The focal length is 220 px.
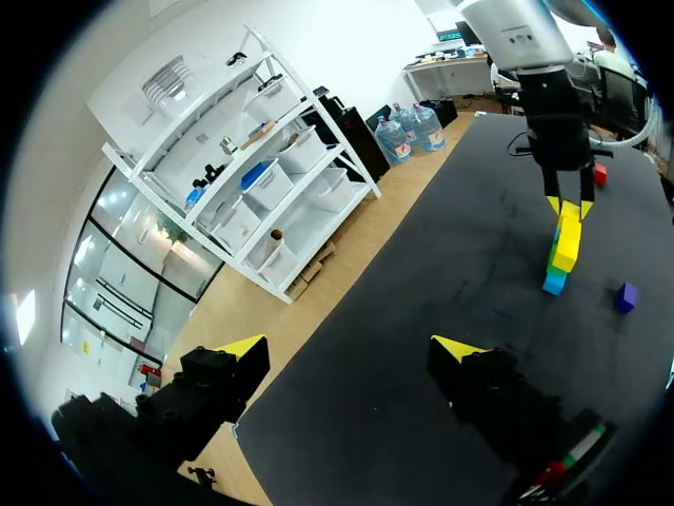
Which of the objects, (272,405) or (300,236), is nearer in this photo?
(272,405)

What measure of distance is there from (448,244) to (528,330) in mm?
205

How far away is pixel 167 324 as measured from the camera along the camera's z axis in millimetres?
2316

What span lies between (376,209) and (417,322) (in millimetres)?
1452

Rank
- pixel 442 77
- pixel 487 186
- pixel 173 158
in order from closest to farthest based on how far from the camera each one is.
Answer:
pixel 487 186 < pixel 173 158 < pixel 442 77

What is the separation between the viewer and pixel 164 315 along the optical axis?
2.273 m

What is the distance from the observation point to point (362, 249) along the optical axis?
1512 millimetres

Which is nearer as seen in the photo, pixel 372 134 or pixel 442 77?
pixel 372 134

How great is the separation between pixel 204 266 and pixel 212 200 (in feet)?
5.305

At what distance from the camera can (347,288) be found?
1.395 metres

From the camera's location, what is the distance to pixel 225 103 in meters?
1.168

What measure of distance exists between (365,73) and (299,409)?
257.4 cm

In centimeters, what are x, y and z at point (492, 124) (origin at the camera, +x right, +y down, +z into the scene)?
(44.9, -41.1, 48.5)

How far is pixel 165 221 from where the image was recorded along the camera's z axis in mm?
2073

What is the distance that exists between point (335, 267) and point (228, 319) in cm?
126.8

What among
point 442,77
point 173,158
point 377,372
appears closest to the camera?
point 377,372

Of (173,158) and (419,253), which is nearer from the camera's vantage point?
(419,253)

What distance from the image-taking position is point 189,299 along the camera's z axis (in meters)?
2.465

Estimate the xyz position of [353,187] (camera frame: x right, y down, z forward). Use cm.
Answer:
(4.8, -57.1, 173.4)

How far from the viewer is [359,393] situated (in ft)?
0.957

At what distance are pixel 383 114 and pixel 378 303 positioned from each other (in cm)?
226.0

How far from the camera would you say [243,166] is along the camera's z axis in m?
1.436

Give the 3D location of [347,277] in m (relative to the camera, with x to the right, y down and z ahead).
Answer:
(-0.002, 0.130, 1.443)
